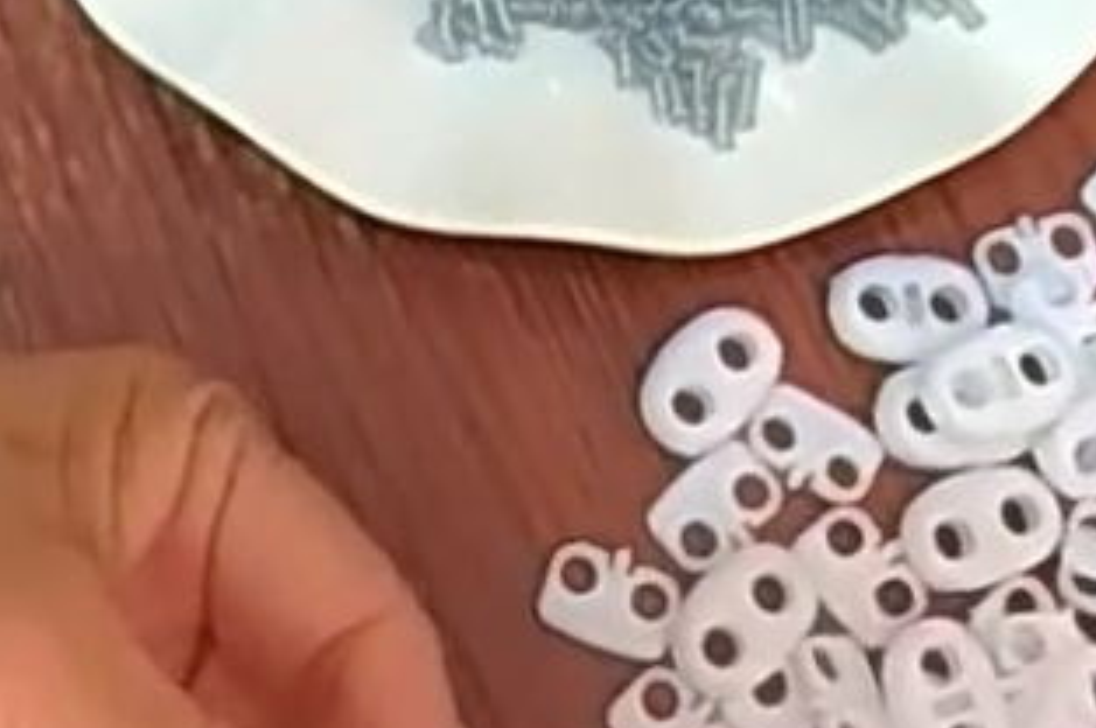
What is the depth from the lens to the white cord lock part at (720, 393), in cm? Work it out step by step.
Edges: (651, 437), (766, 322)
True size across the line of sight: about 2.3 cm
Size in pixels = sqrt((766 - 651)^2 + (437 - 322)^2) = 163 px
Focal length: about 2050 px
Depth = focal length * true size / size in pixels = 2050 * 2.3 / 163 = 28.9 cm
